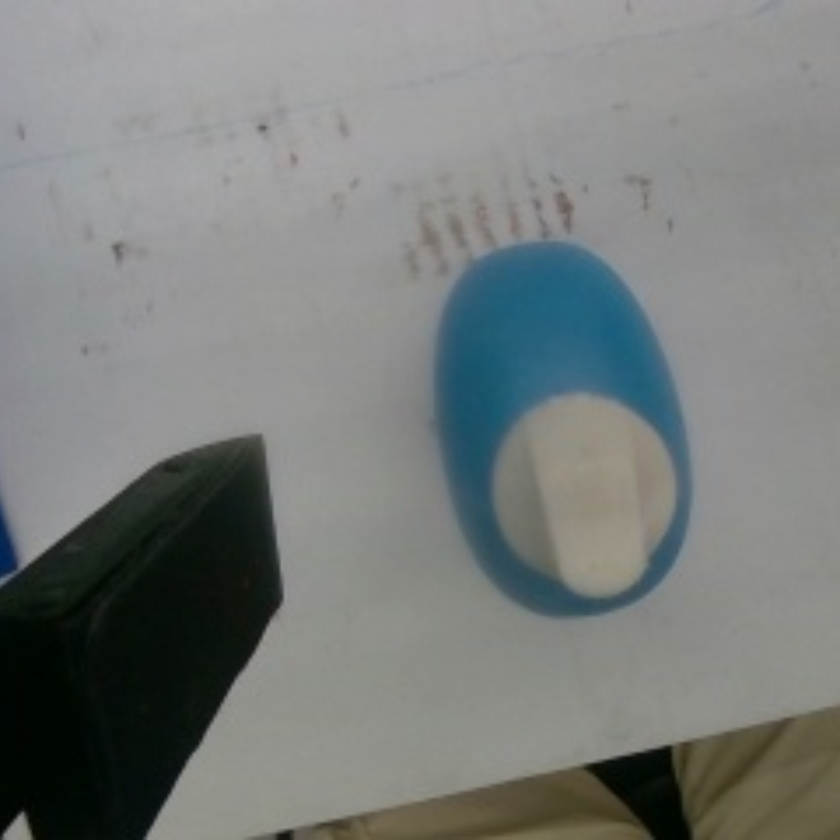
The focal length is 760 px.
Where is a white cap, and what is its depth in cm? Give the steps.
Position in the image: (586, 470)
Endpoints: (504, 440), (662, 537)
Apparent span = √((662 − 504)² + (537 − 440)²) = 185 px
Real span ≈ 3.2 cm
Depth = focal length × real span ÷ apparent span = 760 × 3.2 ÷ 185 = 13.1 cm
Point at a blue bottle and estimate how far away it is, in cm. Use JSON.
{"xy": [561, 411], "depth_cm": 13.4}
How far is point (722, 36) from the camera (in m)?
0.310
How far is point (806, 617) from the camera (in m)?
0.338
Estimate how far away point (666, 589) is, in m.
0.332
